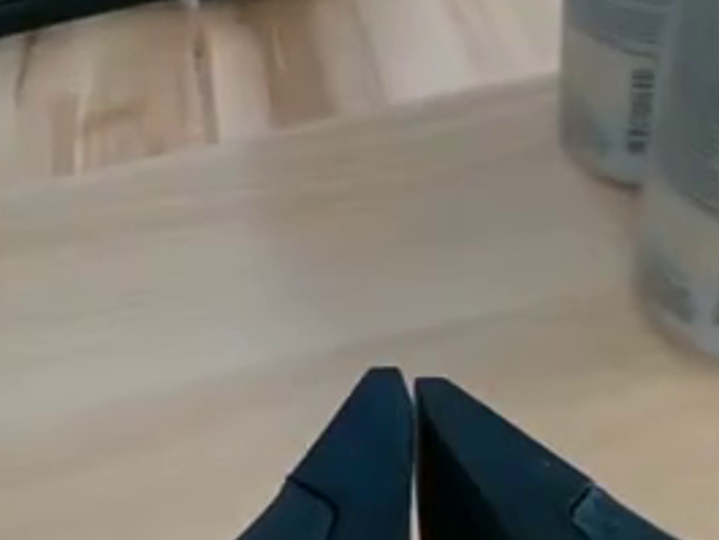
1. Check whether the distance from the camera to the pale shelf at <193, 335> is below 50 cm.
yes
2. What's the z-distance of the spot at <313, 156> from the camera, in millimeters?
278
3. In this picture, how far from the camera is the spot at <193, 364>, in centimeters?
23.5
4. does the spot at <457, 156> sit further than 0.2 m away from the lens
yes
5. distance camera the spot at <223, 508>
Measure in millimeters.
208
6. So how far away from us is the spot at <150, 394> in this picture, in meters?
0.231
